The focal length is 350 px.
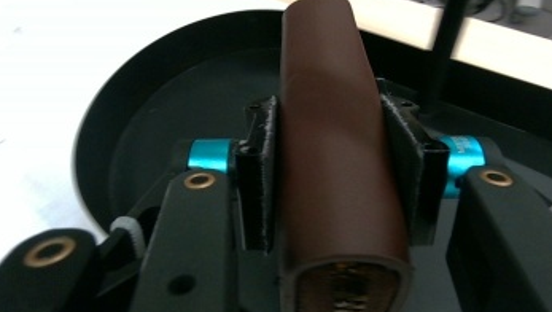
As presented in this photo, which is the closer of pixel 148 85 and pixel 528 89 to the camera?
pixel 528 89

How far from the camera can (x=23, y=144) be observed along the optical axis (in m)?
0.214

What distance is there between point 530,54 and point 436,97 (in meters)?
0.106

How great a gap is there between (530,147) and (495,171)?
113 mm

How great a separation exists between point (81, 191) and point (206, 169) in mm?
100

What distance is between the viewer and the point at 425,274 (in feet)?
0.455

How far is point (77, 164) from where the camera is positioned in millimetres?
161

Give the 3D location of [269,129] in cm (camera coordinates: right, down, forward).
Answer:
(-0.1, -0.7, 9.2)

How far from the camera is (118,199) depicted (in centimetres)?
18.0

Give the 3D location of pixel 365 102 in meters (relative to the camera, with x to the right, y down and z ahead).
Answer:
(0.026, -0.015, 0.099)

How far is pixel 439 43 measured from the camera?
5.69 inches

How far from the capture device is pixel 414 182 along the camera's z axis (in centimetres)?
7.8

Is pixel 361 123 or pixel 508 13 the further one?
pixel 508 13

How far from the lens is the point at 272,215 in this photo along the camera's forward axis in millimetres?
90

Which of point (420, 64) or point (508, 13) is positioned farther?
point (508, 13)

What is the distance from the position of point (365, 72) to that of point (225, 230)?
73 mm

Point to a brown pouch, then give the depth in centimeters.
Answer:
[333, 137], 8.9 centimeters

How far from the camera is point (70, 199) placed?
0.186m
